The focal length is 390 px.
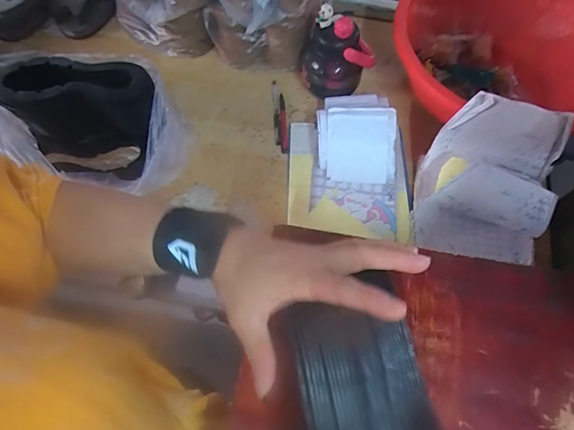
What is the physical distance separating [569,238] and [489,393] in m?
0.421

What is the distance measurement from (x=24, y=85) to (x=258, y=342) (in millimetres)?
590

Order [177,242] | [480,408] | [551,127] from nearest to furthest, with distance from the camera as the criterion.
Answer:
[177,242], [480,408], [551,127]

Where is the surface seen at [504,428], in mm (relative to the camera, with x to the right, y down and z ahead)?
(181, 178, 313)

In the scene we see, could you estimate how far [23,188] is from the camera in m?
0.301

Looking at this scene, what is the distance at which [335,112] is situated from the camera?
2.082ft

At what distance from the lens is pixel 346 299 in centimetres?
22.9

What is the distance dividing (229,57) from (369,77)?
0.940 feet

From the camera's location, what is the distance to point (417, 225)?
0.622 metres

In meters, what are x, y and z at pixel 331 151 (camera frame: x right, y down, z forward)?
(0.076, -0.107, 0.644)

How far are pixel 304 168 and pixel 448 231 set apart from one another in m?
0.264

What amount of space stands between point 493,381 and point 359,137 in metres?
0.414

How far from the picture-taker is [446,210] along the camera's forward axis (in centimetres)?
61.2

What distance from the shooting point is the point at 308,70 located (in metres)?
0.699

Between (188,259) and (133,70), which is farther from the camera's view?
(133,70)

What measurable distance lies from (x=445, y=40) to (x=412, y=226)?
1.295 ft

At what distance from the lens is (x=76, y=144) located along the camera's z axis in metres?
0.700

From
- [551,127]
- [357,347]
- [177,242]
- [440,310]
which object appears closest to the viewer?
[357,347]

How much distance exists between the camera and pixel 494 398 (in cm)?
32.3

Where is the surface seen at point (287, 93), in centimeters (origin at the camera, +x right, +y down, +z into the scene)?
(0.2, -24.0, 76.2)

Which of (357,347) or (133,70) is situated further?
(133,70)

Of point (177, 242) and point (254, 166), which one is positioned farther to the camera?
point (254, 166)

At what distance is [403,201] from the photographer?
0.635 meters
